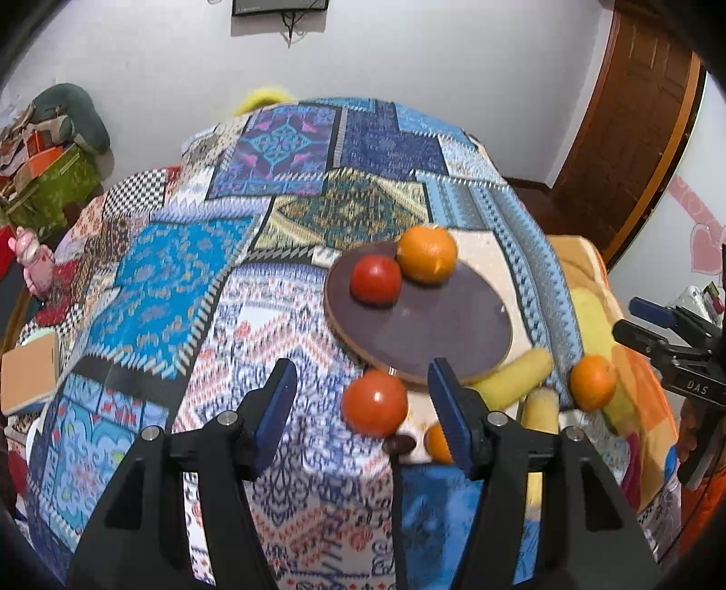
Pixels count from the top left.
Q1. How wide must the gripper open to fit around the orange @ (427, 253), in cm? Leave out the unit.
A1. 6.6

